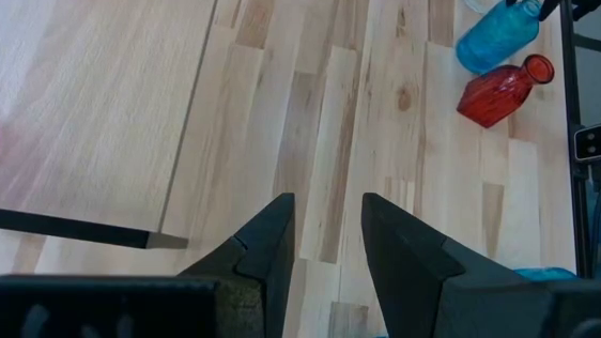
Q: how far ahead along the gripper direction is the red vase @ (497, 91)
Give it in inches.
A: Looks like 12.8 in.
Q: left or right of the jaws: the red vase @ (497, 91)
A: Confirmed: right.
